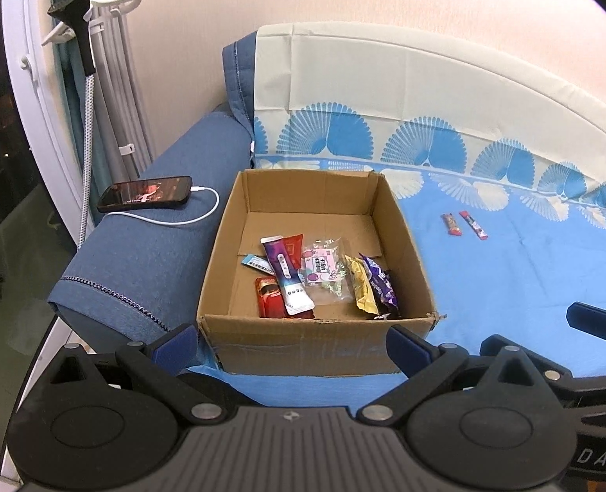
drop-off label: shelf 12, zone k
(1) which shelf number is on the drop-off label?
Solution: the label says shelf 12.
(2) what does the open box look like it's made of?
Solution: brown cardboard
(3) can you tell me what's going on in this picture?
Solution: a two-jawed black gripper is in front of an open box of colorful wrapped packets on a blue cover, with a phone resting on a padded blue armrest to the left.
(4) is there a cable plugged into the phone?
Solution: yes, a white one
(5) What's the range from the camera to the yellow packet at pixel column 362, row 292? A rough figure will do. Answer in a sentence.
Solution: Along the camera's viewing axis, the yellow packet at pixel column 362, row 292 is 41 cm out.
